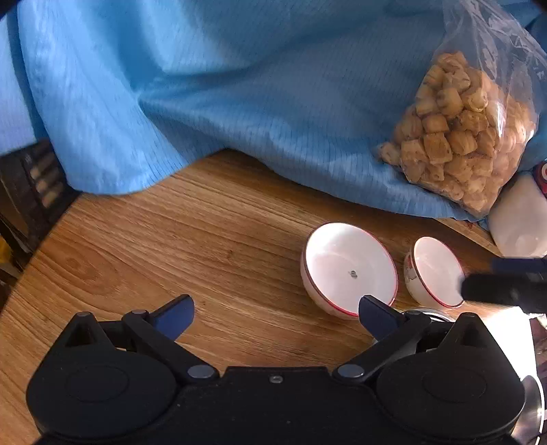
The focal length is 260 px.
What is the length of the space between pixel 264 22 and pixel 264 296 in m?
0.24

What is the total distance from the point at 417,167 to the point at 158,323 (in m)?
0.25

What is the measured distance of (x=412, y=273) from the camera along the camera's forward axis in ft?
0.73

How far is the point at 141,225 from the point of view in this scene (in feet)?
0.68

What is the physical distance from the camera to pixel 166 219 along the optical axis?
22.0 centimetres

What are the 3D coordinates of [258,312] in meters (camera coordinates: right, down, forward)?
(-0.014, 0.059, 0.193)

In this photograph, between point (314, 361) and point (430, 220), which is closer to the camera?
point (314, 361)

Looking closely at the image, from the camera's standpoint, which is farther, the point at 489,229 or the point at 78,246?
the point at 489,229

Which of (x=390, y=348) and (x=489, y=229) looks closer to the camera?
(x=390, y=348)

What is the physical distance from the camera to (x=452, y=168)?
204 mm

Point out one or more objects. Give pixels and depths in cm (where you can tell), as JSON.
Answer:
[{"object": "steel plate", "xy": [530, 407]}, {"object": "larger bowl", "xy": [349, 269], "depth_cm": 23.1}, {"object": "white bottle", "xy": [520, 222]}, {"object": "wooden desk", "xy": [212, 232], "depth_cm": 22.5}, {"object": "smaller bowl", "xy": [434, 272], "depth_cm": 24.6}, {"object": "blue cloth", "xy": [239, 85], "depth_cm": 23.5}]

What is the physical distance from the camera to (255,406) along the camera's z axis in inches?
1.83

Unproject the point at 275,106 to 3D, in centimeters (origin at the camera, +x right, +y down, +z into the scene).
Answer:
(-0.2, -13.3, 24.1)

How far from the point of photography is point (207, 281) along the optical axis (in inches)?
7.73

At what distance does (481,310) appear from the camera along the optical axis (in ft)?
0.86

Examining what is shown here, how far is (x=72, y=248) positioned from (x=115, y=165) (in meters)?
0.09

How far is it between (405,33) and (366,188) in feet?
0.62

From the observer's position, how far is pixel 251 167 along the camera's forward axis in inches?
11.59
